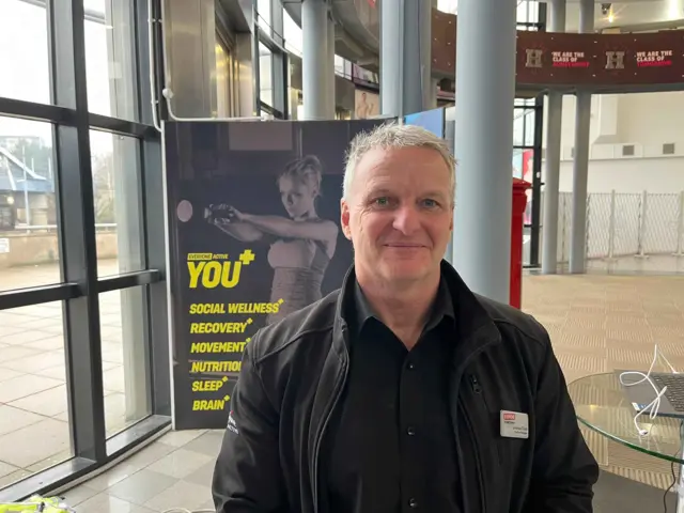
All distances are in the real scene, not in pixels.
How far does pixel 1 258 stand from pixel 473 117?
2510 mm

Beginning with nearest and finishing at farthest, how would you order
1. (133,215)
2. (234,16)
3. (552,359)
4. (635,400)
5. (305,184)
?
(552,359), (635,400), (305,184), (133,215), (234,16)

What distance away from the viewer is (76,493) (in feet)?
9.34

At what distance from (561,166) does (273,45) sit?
10757mm

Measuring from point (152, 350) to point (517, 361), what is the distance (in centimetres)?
312

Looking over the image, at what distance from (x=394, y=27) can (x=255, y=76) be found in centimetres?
219

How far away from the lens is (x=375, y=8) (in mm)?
7480

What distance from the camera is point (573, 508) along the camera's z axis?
1122mm

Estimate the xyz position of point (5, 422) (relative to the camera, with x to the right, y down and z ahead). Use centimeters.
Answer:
(-207, 102, 329)

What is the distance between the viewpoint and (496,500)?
1.09 metres

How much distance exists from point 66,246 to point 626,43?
10.4 m

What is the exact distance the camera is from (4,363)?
10.9 ft

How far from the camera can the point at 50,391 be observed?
3424mm

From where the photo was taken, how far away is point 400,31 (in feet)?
9.98

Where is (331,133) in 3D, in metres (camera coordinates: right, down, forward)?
(-0.06, -0.69, 3.01)

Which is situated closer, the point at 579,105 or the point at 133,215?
the point at 133,215

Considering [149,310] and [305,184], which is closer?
[305,184]

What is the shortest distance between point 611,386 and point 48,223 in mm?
2912

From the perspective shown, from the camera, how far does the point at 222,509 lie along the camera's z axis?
1.14 m

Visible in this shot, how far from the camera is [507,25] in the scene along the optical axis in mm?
2568

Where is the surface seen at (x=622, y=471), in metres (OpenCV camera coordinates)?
(1.54, 1.18, 2.93)

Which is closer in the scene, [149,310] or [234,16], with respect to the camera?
[149,310]

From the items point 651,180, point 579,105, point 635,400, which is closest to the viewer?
point 635,400
